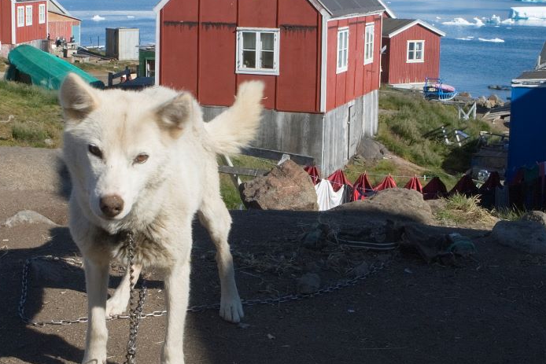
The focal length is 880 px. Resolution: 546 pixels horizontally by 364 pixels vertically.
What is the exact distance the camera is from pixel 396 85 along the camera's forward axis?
1783 inches

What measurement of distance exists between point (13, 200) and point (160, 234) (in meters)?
5.77

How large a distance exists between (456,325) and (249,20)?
1992 cm

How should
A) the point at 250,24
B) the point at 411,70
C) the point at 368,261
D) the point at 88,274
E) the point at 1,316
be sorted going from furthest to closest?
the point at 411,70 → the point at 250,24 → the point at 368,261 → the point at 1,316 → the point at 88,274

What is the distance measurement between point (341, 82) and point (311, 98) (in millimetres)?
1905

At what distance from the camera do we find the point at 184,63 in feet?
85.4

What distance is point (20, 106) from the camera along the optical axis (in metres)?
26.6

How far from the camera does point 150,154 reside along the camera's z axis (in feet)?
14.1

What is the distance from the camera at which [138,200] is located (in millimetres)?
4491

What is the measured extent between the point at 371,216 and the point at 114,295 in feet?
16.0

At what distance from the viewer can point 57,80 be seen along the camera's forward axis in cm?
3504

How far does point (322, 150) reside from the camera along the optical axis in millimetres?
25277

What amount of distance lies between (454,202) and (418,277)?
484cm

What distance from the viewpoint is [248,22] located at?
25.2 meters

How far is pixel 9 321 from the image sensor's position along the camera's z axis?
5886 millimetres

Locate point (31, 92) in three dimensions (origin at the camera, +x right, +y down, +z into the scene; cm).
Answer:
(-826, -306, 2944)

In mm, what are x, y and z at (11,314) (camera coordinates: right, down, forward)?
(-1808, 915, 6005)

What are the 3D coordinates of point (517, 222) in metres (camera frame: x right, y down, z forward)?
(2.38, 0.39, 8.77)

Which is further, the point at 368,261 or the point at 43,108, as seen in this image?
the point at 43,108

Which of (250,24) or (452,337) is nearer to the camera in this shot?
(452,337)

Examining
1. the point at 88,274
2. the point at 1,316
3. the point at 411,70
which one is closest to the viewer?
the point at 88,274

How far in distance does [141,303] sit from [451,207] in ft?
24.0
